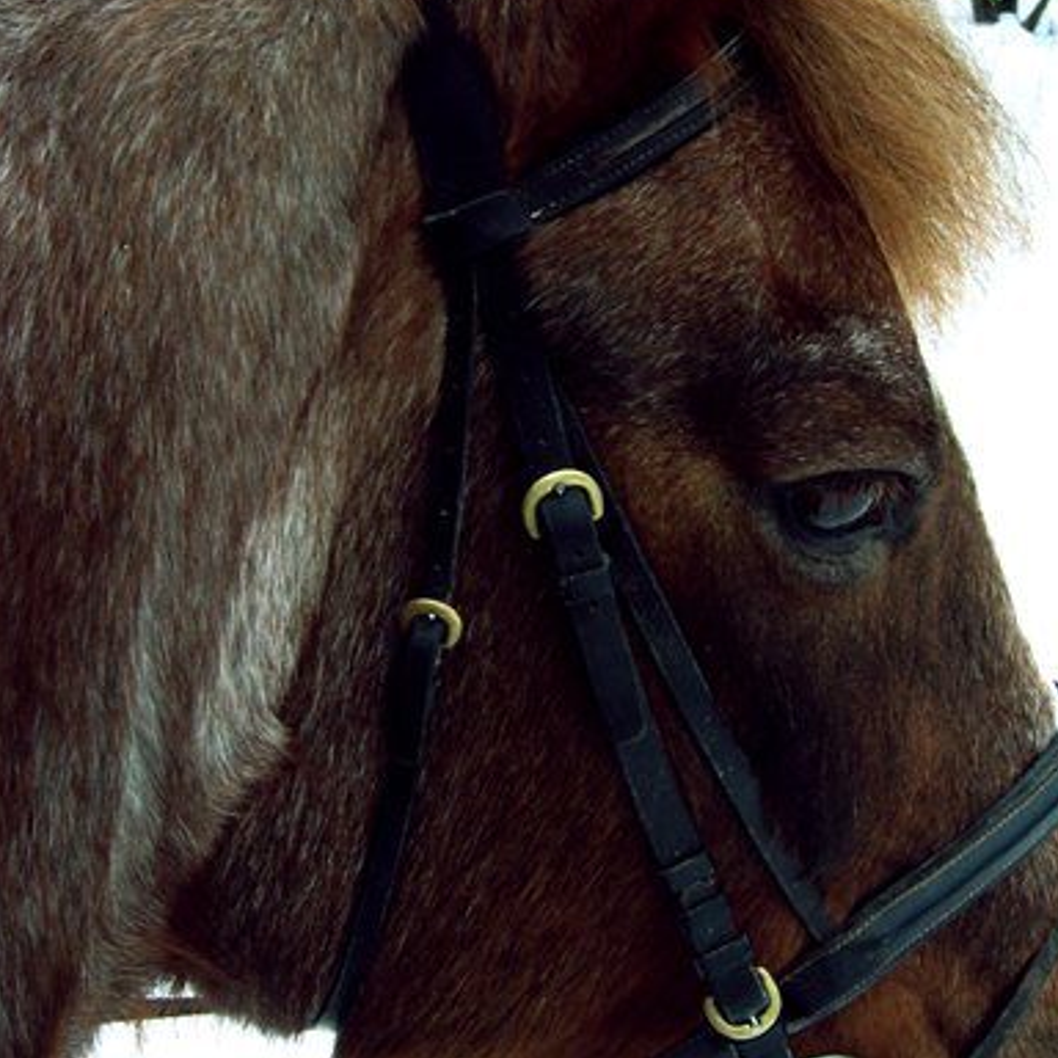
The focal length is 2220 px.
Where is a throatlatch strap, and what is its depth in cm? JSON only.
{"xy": [411, 662], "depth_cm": 79.6}
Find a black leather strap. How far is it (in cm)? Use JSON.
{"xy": [894, 918], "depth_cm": 89.6}
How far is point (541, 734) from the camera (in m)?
0.833
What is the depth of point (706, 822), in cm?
86.0
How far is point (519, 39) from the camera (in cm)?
79.0
